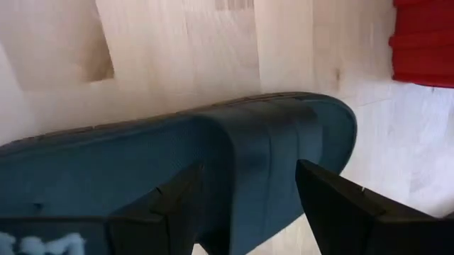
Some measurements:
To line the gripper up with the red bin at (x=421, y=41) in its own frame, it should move 14.7 cm right and 5.7 cm up.
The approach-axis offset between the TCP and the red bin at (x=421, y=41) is 10.2 cm.
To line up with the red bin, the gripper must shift right.
